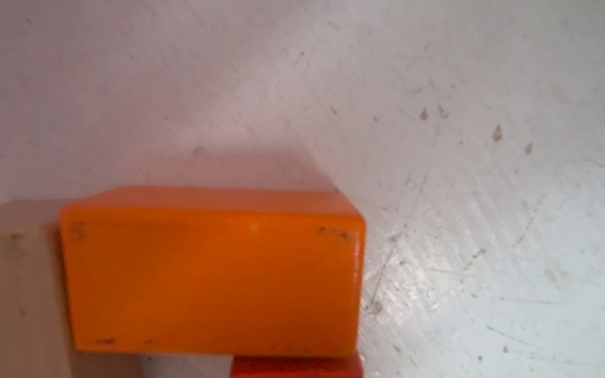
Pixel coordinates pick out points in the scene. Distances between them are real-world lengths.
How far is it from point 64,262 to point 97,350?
18 mm

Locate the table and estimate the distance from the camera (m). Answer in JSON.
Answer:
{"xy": [559, 189], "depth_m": 0.101}

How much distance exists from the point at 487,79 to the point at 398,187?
0.109 feet

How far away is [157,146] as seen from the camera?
0.10m

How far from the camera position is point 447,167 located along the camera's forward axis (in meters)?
0.10

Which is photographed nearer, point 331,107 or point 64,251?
point 64,251

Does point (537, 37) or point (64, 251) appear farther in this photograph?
point (537, 37)

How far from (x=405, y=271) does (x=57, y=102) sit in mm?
101

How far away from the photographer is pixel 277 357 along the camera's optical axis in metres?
0.07

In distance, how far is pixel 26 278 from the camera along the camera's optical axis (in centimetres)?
7.0

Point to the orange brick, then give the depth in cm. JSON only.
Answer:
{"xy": [211, 283], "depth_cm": 7.1}

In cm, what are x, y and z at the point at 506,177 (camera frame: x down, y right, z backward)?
(-0.2, 5.5, -10.0)

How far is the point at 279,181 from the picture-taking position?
0.10 meters

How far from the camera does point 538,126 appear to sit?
0.322ft

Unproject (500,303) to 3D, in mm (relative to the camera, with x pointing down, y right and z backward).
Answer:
(32, 58, -106)

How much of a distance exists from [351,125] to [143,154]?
55 millimetres

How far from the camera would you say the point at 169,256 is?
0.230 ft

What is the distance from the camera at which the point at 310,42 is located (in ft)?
0.30
